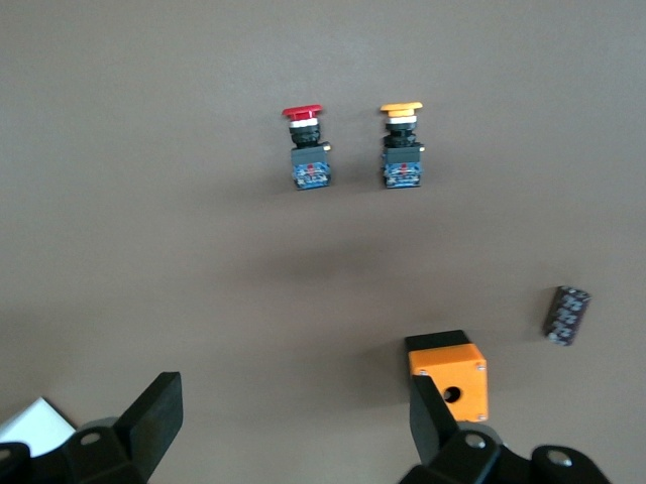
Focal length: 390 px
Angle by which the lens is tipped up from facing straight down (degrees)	17
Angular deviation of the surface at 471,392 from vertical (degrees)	89
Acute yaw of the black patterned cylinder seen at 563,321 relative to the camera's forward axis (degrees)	12
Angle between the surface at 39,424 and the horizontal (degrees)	89
